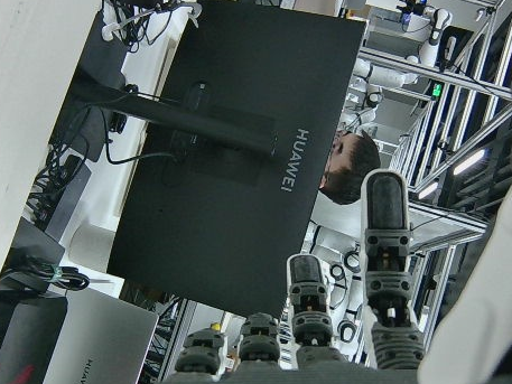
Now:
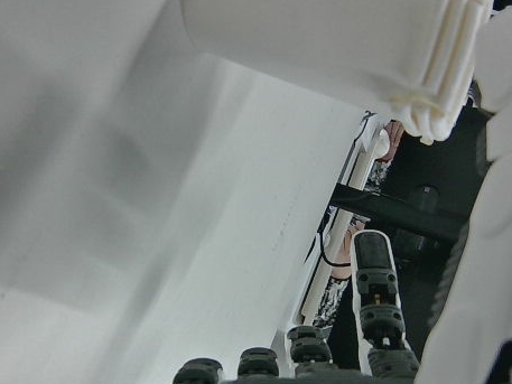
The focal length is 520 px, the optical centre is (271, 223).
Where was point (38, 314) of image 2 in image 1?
out of view
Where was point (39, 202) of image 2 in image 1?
out of view
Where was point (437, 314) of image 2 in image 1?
on the gripper
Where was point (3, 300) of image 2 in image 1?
out of view
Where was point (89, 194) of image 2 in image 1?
out of view
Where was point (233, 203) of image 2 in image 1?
out of view
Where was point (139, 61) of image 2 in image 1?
out of view
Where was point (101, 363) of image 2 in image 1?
out of view
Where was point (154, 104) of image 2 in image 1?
out of view
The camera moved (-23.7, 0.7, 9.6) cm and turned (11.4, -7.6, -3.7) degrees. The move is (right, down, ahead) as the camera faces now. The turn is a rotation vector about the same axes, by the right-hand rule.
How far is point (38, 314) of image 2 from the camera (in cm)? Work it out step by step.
Match in image 1: out of view, so can't triangulate
Depth ≈ 16.7 cm
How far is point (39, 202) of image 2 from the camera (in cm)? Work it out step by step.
Match in image 1: out of view, so can't triangulate
Depth ≈ 15.1 cm
